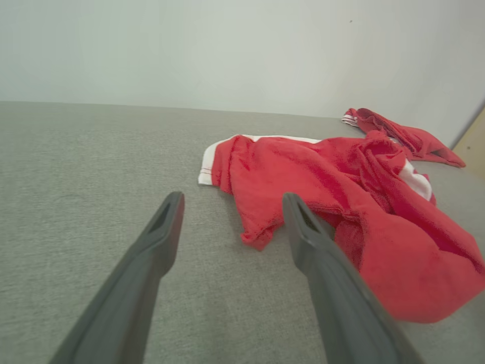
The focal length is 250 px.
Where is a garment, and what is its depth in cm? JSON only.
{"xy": [411, 251], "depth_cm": 16.8}
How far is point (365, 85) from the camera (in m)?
0.756
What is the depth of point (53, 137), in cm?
26.7
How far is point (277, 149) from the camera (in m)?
0.257
